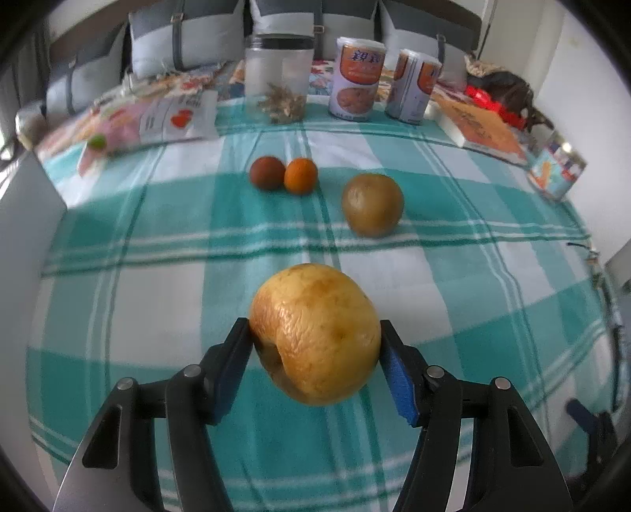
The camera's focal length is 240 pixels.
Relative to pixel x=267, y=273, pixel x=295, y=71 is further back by 7 cm.
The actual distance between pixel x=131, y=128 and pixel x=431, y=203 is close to 35 cm.
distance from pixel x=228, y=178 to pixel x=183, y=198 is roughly 5 cm
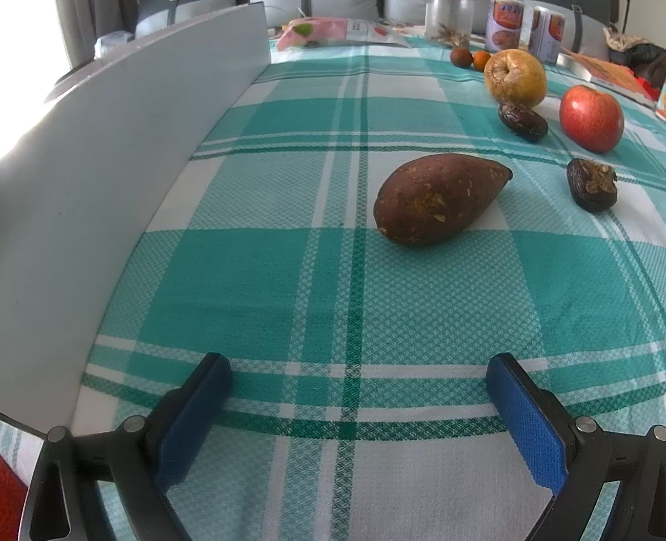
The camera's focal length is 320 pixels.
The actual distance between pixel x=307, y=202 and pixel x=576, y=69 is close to 62 cm.
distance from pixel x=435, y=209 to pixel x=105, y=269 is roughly 16 cm
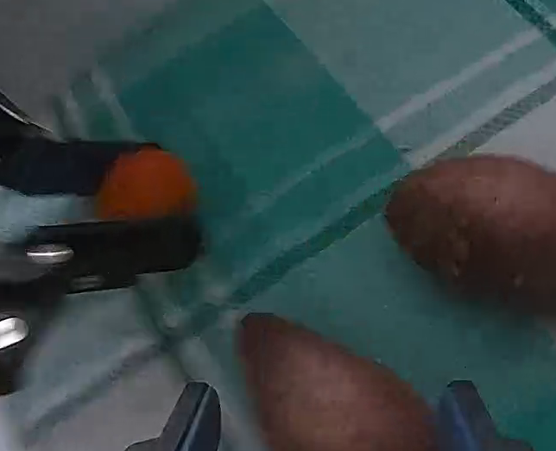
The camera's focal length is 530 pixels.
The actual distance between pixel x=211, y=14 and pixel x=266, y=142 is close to 7 cm.
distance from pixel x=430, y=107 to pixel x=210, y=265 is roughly 9 cm
